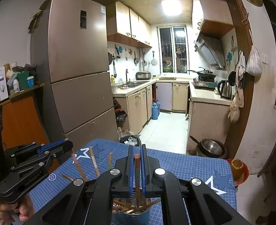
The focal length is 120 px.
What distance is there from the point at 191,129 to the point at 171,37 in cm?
258.5

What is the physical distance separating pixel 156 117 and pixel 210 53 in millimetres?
1700

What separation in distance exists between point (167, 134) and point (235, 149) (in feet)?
3.974

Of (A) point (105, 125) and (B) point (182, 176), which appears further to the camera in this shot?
(A) point (105, 125)

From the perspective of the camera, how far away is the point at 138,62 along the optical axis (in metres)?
2.948

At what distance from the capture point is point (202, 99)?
114.7cm

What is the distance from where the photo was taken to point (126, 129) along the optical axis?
1.693 metres

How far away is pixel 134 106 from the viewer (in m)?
1.742

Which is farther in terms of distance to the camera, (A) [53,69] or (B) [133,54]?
(B) [133,54]

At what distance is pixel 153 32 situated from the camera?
2661mm

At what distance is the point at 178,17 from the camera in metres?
1.980

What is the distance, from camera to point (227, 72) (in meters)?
1.257

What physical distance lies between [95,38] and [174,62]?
2.627 meters

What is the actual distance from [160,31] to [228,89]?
99.51 inches

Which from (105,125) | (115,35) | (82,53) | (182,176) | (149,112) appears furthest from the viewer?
(149,112)

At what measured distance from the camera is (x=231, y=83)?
0.847 m

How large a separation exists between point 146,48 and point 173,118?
76.43 inches

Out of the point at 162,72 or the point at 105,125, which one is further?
the point at 162,72

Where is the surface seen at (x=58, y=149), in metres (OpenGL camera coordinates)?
(-0.115, -0.052, -0.140)

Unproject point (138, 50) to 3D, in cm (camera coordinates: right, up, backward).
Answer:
(1.5, 164.3, -288.3)

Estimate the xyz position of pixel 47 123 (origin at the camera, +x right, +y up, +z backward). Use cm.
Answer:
(-78.9, -8.7, -82.2)

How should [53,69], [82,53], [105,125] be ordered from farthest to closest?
[105,125] → [82,53] → [53,69]

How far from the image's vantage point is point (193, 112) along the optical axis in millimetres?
1230
